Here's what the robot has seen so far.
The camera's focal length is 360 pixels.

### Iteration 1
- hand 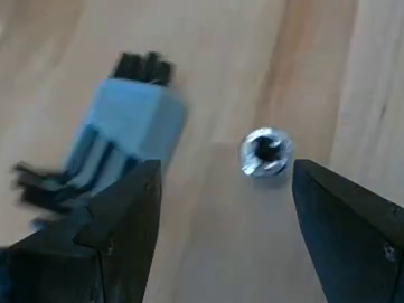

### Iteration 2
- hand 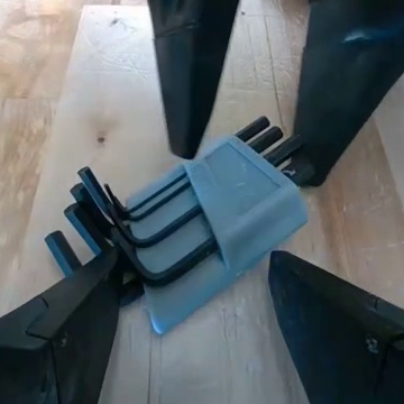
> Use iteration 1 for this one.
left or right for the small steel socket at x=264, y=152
Right!
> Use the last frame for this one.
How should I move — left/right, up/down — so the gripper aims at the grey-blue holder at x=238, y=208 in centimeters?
About 1.0 centimeters to the right and 1.9 centimeters up.
